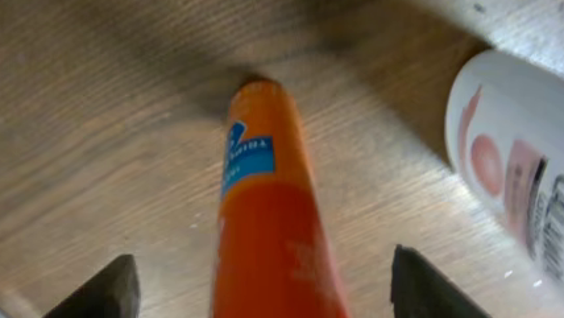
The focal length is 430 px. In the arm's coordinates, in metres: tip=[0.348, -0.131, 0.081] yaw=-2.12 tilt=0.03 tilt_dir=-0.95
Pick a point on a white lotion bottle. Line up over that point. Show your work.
White lotion bottle: pixel (563, 160)
Spot straight below the gripper: (246, 118)
Error right in the picture ~ 0.081 m
Error up in the picture ~ 0.017 m (measured in the arm's xy plane; from this camera angle, the point appears below the landing spot)
Picture right, in the arm's axes = (cos(yaw), sin(yaw)) = (cos(-2.12), sin(-2.12)) = (-0.522, -0.853)
Picture up, in the arm's axes = (-sin(yaw), cos(yaw)) = (0.853, -0.522)
Move = error right * picture right + error up * picture up = 0.081 * (-0.522, -0.853) + 0.017 * (0.853, -0.522) = (-0.028, -0.078) m
Goal = tip + move = (0.348, -0.131) + (-0.028, -0.078) = (0.320, -0.209) m
Length of the move = sqrt((-0.028)**2 + (-0.078)**2) = 0.083 m
Lined up before moving (within 0.02 m)? 0.083 >= 0.02, so no
